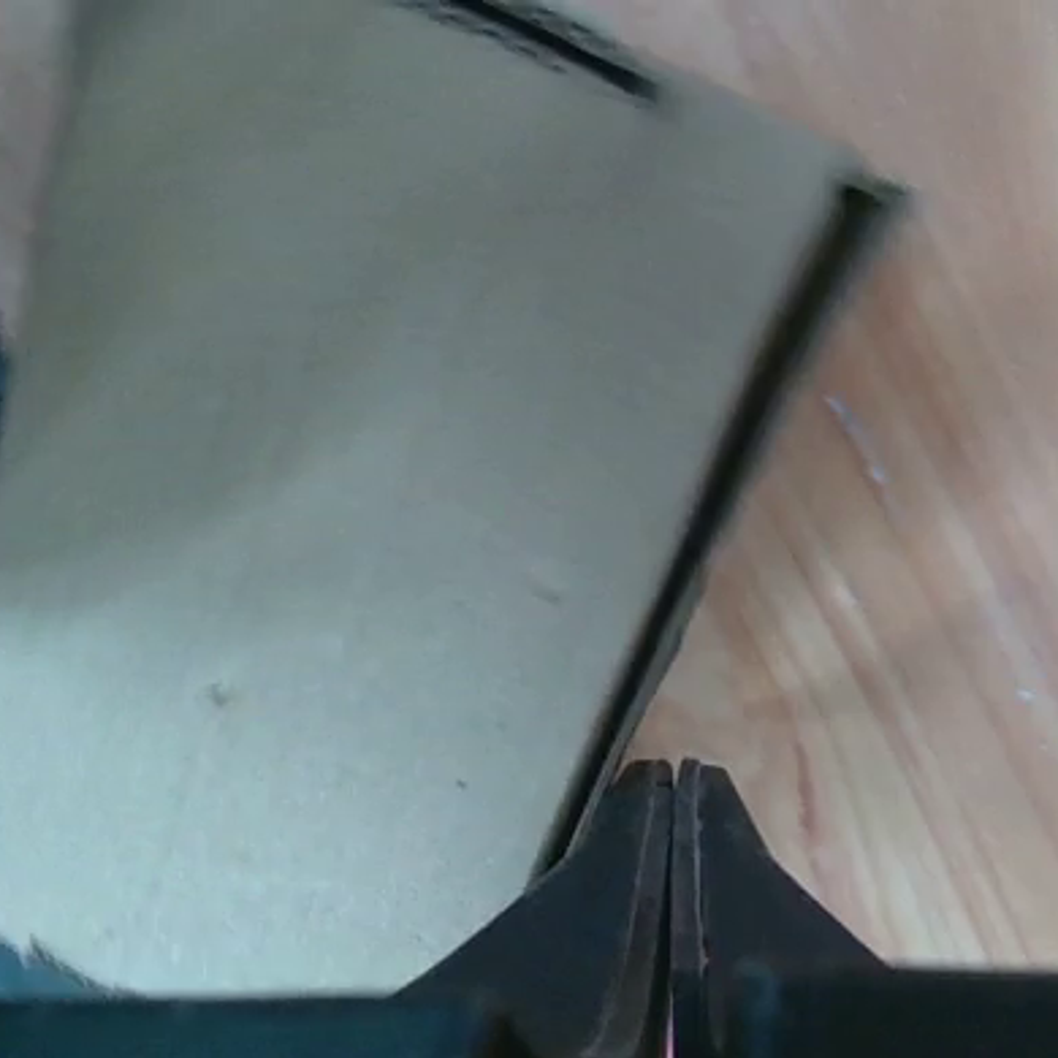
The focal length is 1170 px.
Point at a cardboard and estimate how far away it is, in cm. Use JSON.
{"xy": [435, 272], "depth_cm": 11.7}
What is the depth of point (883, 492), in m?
0.149
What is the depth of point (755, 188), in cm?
11.0
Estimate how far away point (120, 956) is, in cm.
14.3
